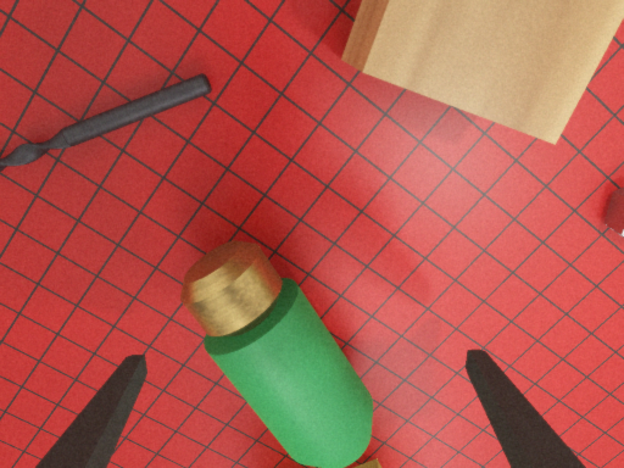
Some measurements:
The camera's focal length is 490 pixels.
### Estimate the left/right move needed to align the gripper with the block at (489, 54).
right: 24 mm

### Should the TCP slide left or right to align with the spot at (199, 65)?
left

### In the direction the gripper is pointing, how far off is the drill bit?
approx. 12 mm

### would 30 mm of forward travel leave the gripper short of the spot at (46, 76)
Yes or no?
no

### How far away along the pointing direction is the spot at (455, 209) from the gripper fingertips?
approx. 18 mm

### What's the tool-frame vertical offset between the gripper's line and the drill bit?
up: 46 mm

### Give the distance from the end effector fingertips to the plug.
approx. 8 mm

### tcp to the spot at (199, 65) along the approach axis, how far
approx. 17 mm

